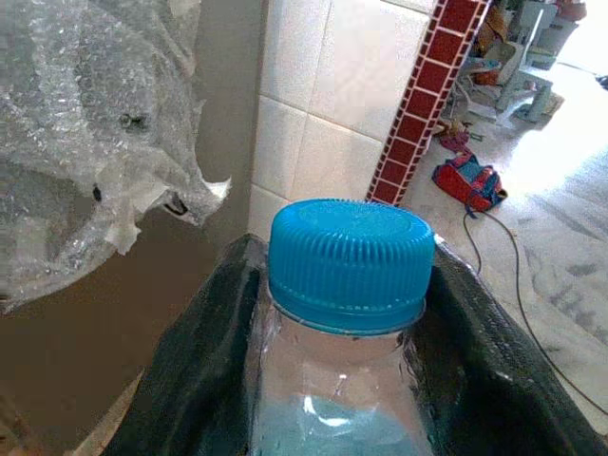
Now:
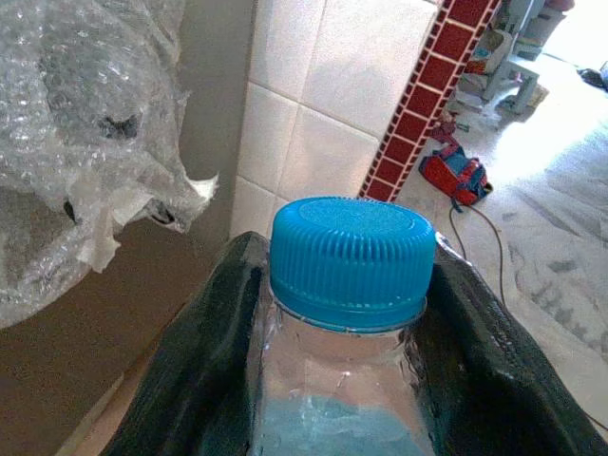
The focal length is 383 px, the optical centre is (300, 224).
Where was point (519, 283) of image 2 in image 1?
[536, 286]
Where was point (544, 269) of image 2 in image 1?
[563, 272]
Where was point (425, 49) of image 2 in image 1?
[419, 56]
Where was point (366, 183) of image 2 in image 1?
[372, 185]
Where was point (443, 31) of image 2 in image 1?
[435, 38]
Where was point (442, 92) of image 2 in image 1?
[438, 94]
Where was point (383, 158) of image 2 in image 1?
[387, 160]
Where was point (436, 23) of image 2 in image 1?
[428, 31]
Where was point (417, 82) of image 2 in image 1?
[414, 86]
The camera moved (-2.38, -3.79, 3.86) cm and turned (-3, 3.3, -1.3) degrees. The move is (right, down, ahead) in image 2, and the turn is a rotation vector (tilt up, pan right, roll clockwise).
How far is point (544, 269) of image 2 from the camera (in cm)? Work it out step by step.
Same point in image 1: (563, 272)
Lens distortion: small
Corrected for the turn = (563, 272) rotated by (3, -3.3, 1.3) degrees = (530, 256)
Parallax in x = 530 - 544 = -14 px
Pixels from centre = 530 - 300 = 230 px
Depth = (focal length * move right - pixels from centre * move ahead) / parallax = (383 * (-2.38) - 230 * 3.86) / (-14) = (-911.54 - 887.8) / (-14) = -1799.34 / (-14) = 128.5 cm
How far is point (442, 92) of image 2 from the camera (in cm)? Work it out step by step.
Same point in image 1: (438, 94)
Lens distortion: small
Corrected for the turn = (438, 94) rotated by (3, -3.3, 1.3) degrees = (419, 77)
Parallax in x = 419 - 442 = -23 px
Pixels from centre = 419 - 300 = 119 px
Depth = (focal length * move right - pixels from centre * move ahead) / parallax = (383 * (-2.38) - 119 * 3.86) / (-23) = (-911.54 - 459.34) / (-23) = -1370.88 / (-23) = 59.6 cm
